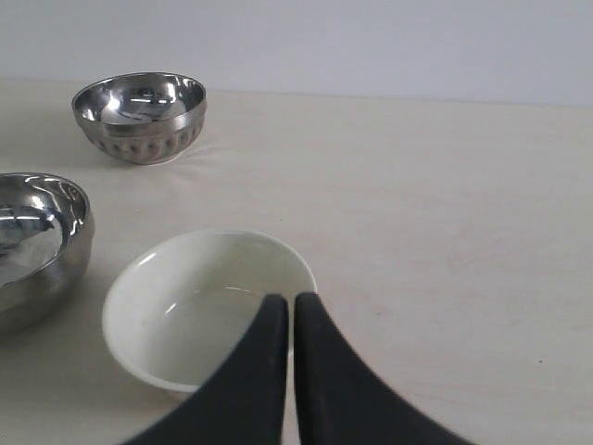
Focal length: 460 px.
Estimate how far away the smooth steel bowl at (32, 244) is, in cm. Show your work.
True size ≈ 10.8 cm
Edges: (47, 173), (47, 315)
Size in pixels = 315 − 173 = 142 px
Depth = focal length × true size / size in pixels = 460 × 10.8 / 142 = 35.0 cm
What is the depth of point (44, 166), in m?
0.50
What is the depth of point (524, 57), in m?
0.61
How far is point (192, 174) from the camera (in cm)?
49.4
